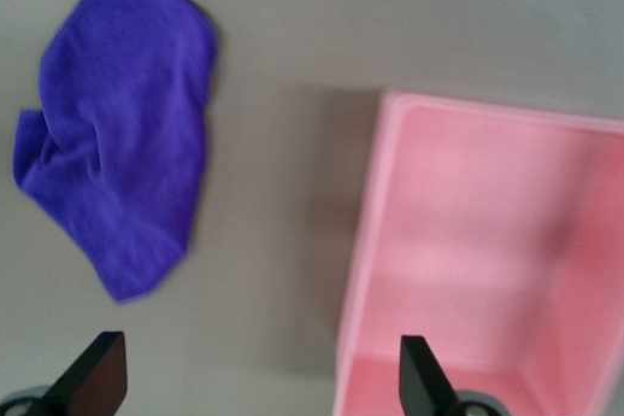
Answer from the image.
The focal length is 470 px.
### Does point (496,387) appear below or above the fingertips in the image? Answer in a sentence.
In the image, point (496,387) is below the fingertips.

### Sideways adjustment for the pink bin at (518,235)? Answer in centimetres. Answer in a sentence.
To line the gripper up with the pink bin at (518,235), it needs to move 23.7cm to the right.

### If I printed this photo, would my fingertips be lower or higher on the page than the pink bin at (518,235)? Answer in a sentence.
The fingertips are lower in the photo.

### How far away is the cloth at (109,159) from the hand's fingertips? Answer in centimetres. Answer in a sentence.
The gap from the gripper tips to the cloth at (109,159) is around 32.3cm.

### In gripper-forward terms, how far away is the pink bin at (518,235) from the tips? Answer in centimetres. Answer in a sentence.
Depth-wise, along the approach, the pink bin at (518,235) lies in front of the fingers by 30.2cm.

